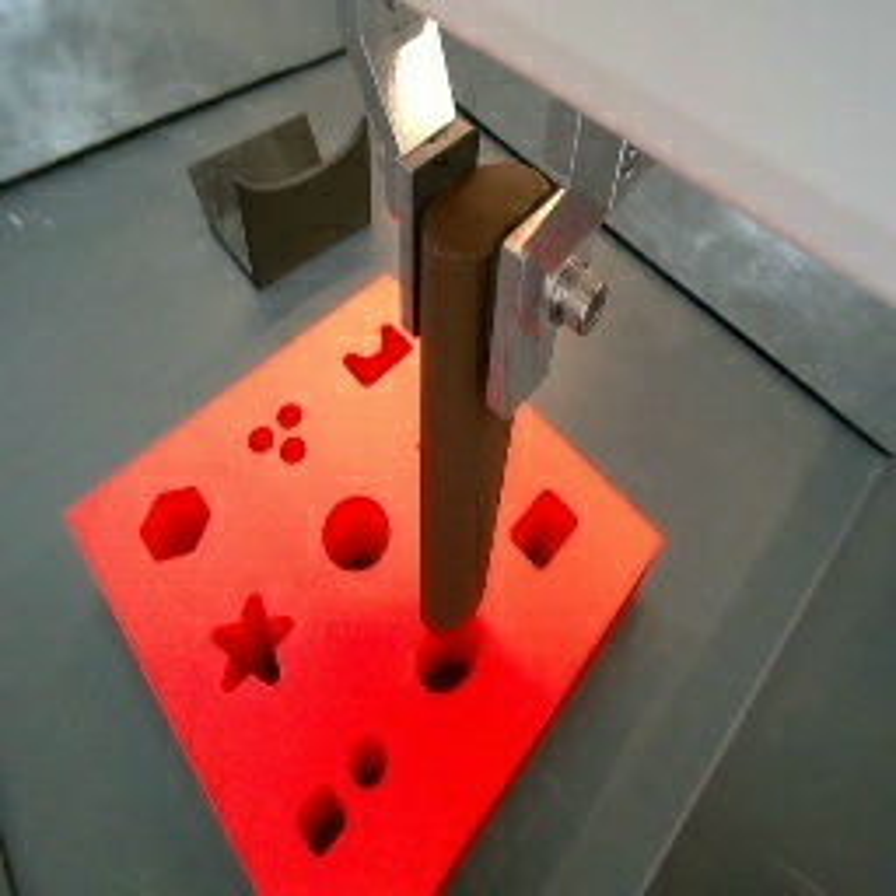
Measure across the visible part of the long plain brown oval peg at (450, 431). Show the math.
Real span ≈ 14.0 cm
Endpoints: (422, 615), (492, 165)
Apparent span = √((492 − 422)² + (615 − 165)²) = 455 px
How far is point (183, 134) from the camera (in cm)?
55.1
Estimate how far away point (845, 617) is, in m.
0.29
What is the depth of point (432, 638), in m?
0.27
